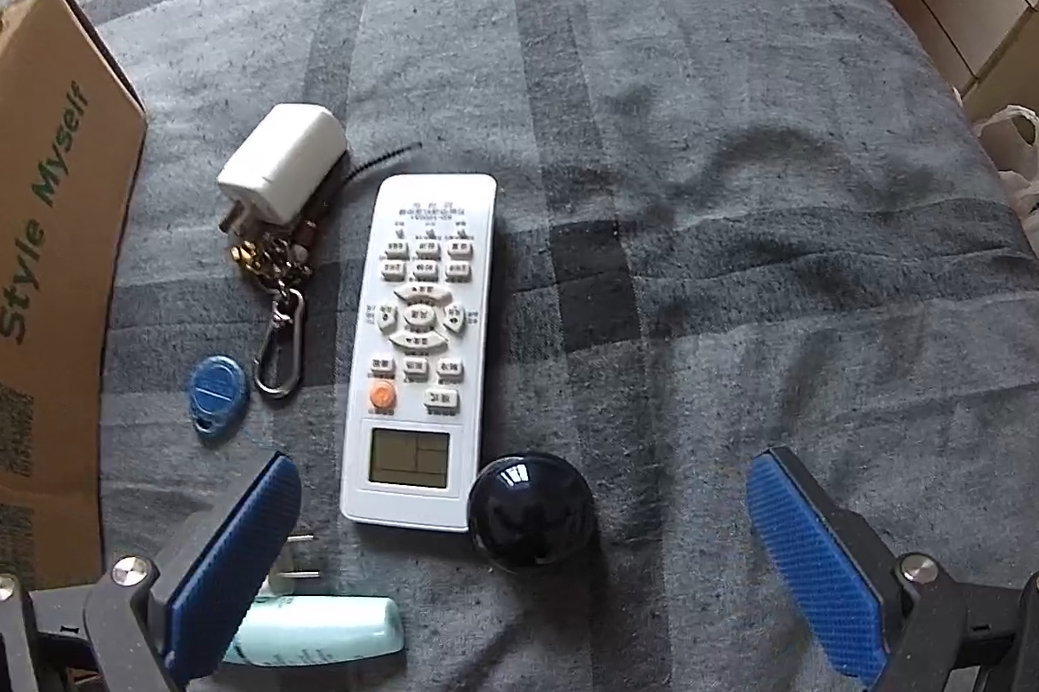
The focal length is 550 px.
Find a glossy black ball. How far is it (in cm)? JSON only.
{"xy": [531, 511], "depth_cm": 14.6}
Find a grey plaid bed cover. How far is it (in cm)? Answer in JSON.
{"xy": [717, 124], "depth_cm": 23.3}
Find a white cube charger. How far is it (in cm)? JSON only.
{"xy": [283, 164], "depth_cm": 20.7}
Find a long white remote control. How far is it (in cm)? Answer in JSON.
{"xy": [421, 346], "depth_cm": 18.5}
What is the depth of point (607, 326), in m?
0.20
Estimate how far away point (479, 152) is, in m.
0.23
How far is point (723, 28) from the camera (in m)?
0.26
